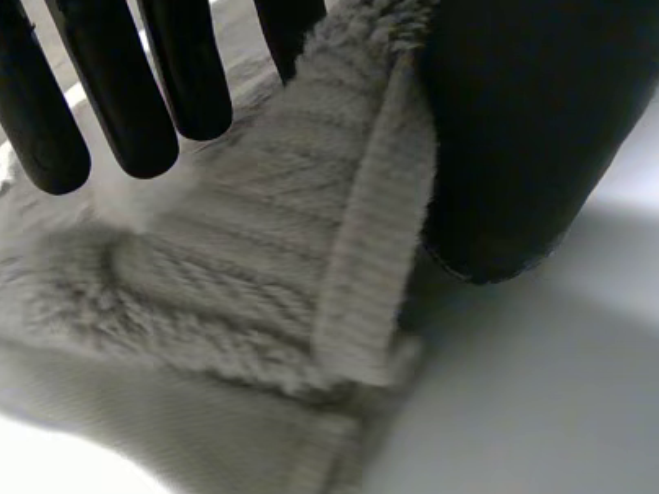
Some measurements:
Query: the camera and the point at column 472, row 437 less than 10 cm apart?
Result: Nope
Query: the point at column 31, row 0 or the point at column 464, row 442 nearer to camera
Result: The point at column 464, row 442
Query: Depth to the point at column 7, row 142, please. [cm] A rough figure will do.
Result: 55 cm
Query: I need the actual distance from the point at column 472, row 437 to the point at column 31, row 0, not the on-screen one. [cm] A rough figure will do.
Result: 53 cm
